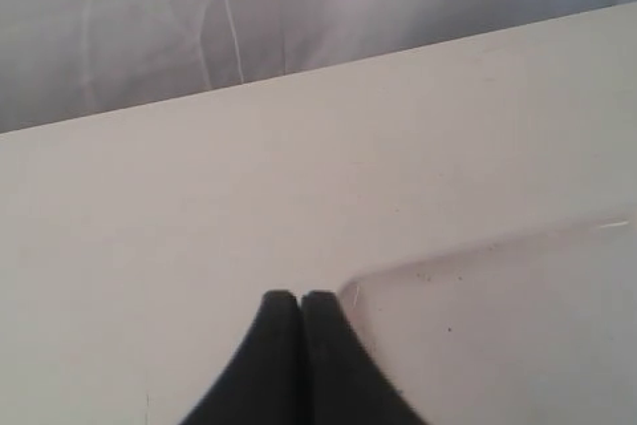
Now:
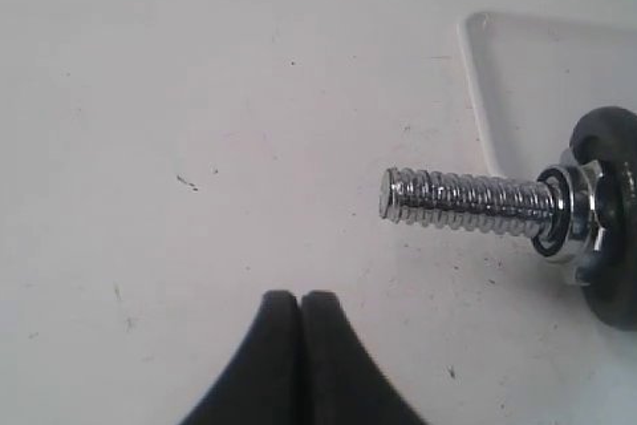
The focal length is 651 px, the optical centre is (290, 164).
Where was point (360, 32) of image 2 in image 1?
hidden
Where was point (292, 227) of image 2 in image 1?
out of view
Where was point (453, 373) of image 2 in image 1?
out of view
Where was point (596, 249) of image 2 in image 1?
out of view
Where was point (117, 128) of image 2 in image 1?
out of view
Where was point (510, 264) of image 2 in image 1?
out of view
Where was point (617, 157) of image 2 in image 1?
out of view
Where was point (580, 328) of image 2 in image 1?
out of view
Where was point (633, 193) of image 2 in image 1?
out of view
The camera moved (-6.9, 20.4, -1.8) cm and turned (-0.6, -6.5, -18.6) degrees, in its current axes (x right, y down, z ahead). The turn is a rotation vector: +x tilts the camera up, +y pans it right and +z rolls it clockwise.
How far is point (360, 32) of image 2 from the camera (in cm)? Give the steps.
In image 1: hidden, so can't triangulate
Estimated depth ≈ 42.4 cm
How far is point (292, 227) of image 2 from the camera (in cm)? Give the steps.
In image 1: out of view, so can't triangulate
Estimated depth ≈ 28.8 cm
